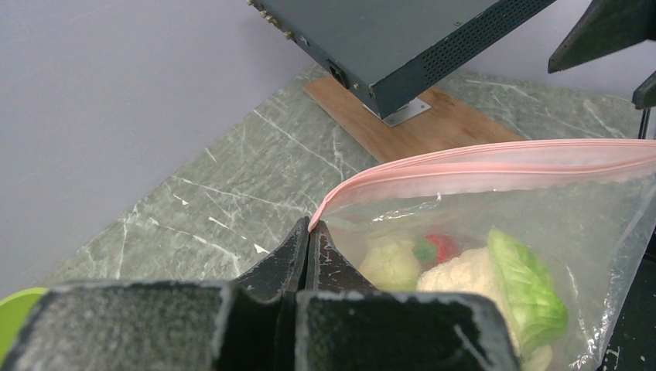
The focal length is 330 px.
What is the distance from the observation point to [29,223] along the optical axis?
50.4 centimetres

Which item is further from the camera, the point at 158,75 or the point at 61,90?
the point at 158,75

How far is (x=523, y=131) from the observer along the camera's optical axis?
0.59 meters

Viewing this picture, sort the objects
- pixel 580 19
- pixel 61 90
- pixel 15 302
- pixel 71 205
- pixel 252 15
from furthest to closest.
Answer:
pixel 252 15 > pixel 71 205 > pixel 61 90 > pixel 15 302 > pixel 580 19

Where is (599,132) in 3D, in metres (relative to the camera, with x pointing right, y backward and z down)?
(0.464, -0.563, -0.094)

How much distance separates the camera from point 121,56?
0.53 meters

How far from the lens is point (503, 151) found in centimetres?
16.2

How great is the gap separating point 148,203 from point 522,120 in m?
0.71

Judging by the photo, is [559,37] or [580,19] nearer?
[580,19]

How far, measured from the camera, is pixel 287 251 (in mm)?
102

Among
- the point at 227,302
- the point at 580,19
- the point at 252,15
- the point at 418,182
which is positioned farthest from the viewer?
the point at 252,15

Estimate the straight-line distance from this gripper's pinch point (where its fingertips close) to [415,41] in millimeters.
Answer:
228

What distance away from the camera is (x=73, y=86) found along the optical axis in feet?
1.62

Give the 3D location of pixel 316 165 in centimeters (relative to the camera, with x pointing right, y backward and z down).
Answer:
(-2.1, -61.9, -4.2)

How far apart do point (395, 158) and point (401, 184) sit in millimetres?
438

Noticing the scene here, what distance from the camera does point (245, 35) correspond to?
70.4cm

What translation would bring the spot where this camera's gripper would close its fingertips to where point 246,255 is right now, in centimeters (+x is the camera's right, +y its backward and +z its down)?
(-11.6, -35.7, 8.5)

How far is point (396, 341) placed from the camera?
31 mm

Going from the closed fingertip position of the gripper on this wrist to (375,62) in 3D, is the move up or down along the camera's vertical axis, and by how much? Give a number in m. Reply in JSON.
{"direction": "up", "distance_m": 0.130}

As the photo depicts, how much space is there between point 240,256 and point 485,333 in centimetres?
50.7

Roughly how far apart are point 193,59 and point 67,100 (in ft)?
0.73

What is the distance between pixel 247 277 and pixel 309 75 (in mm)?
829

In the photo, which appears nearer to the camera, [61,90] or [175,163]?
[61,90]

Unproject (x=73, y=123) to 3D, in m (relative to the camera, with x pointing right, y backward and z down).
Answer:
(-0.391, -0.510, -0.099)

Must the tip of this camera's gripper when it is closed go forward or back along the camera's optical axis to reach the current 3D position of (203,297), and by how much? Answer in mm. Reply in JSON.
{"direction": "back", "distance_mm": 116}

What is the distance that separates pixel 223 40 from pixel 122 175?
325mm

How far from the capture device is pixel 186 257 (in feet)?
1.71
